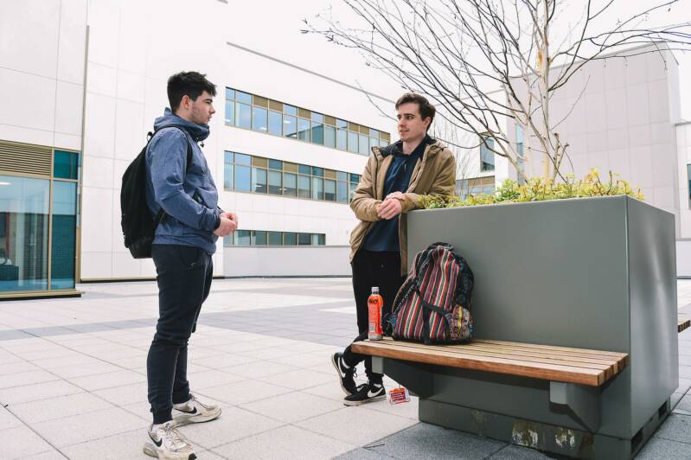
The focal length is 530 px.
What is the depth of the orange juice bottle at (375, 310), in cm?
310.2
